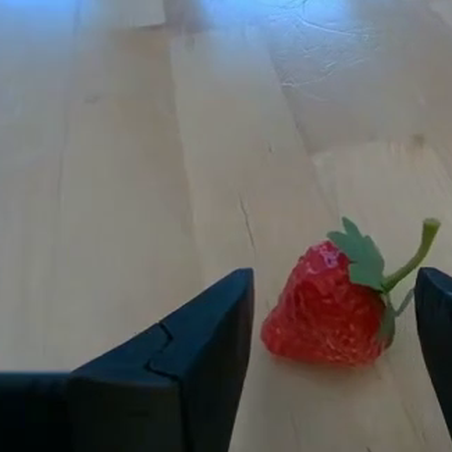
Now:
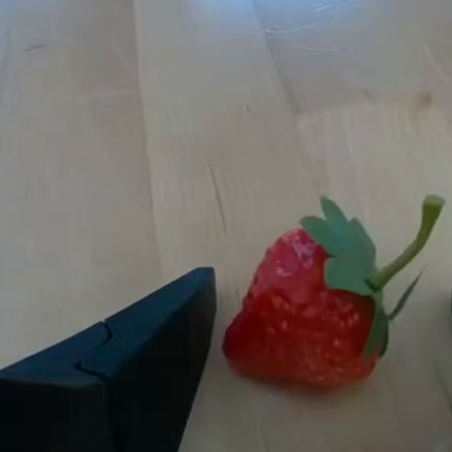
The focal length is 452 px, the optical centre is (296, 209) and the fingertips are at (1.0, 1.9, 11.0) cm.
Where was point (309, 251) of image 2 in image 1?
[333, 256]
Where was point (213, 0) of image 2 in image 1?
[238, 59]
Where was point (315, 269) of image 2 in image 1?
[339, 269]
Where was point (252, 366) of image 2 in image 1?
[285, 346]
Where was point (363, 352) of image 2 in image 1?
[373, 338]
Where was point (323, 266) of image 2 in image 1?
[347, 268]
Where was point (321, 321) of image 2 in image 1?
[340, 309]
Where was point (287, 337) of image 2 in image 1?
[313, 321]
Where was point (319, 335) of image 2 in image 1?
[338, 320]
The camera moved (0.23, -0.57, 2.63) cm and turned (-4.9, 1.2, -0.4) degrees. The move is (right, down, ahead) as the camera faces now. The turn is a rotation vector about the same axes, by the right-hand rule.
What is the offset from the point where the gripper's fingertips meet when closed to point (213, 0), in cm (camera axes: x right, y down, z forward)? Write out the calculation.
Match in image 1: (238, 59)
Lens distortion: small, but the point shifts too little to triangulate reliably
Estimated depth ≈ 18.4 cm
Right of the camera = (x - centre x) · depth / focal length = (213 - 296) · 18.4 / 452 = -3.4 cm
Down from the camera = (y - centre y) · depth / focal length = (0 - 209) · 18.4 / 452 = -8.5 cm
From the fingertips = (right, down, depth) - fingertips = (-3.4, -8.5, 18.4) - (1.0, 1.9, 11.0) = (-4.4, -10.4, 7.4) cm
If I closed now, would that point be between the fingertips? no
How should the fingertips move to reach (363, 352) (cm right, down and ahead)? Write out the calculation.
Match in image 1: (373, 338)
Lens distortion: small
Without the rotation = (373, 338) rotated by (4.9, -1.2, 0.4) degrees = (361, 297)
Shift in y = 297 - 352 = -55 px
Pixels from centre = 297 - 209 = 88 px
Depth = (focal length · move down - pixels from centre · move ahead) / shift = (452 · (-0.57) - 88 · 2.63) / (-55) = (-257.64 - 231.44) / (-55) = -489.08 / (-55) = 8.9 cm
Right of the camera = (x - centre x) · depth / focal length = (363 - 296) · 8.9 / 452 = 1.3 cm
Down from the camera = (y - centre y) · depth / focal length = (352 - 209) · 8.9 / 452 = 2.8 cm
From the fingertips = (right, down, depth) - fingertips = (1.3, 2.8, 8.9) - (1.0, 1.9, 11.0) = (0.3, 0.9, -2.1) cm
If I closed now, would that point be between the fingertips? yes
